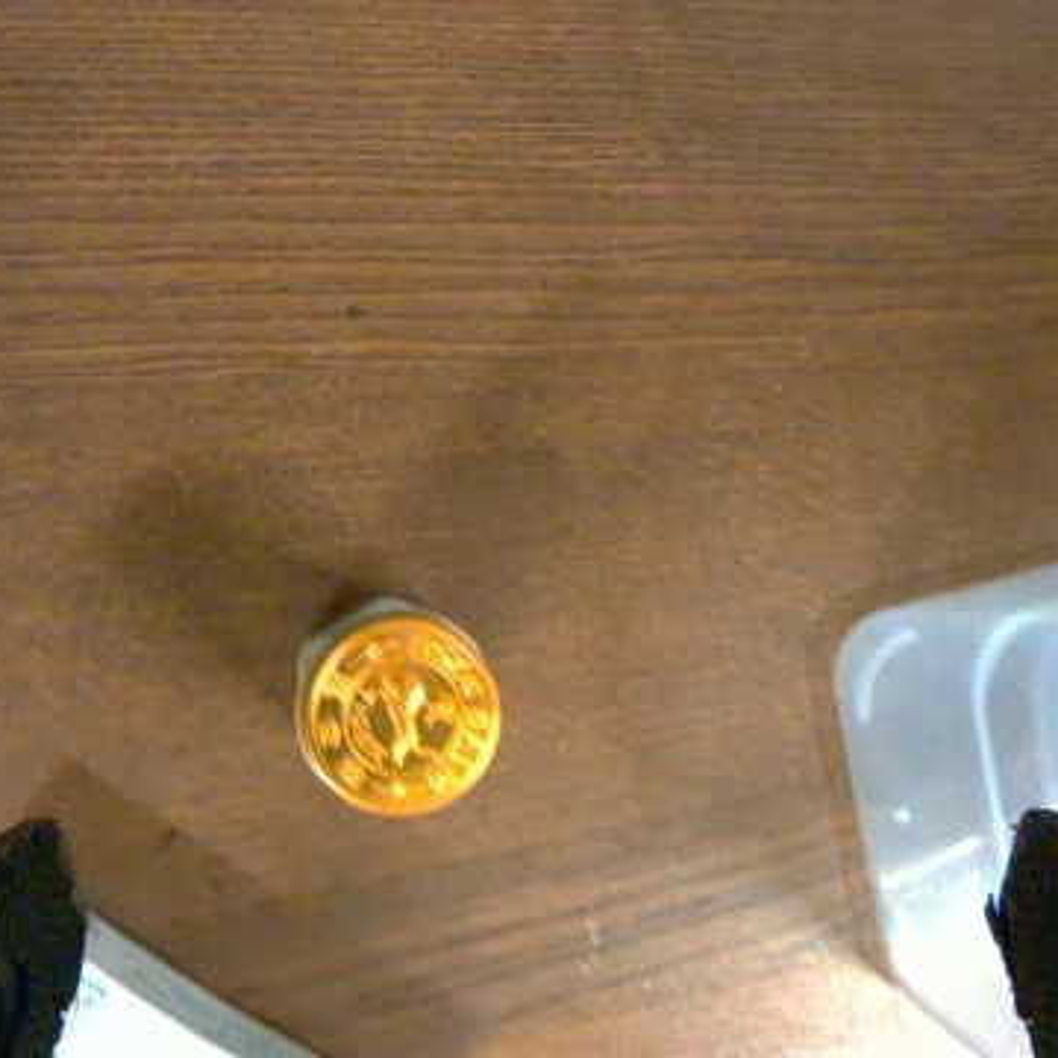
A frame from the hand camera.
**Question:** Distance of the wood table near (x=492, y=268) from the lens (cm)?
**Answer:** 25.1 centimeters

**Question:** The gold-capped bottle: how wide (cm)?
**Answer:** 4.0 centimeters

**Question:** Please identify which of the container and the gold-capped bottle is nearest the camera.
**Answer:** the gold-capped bottle

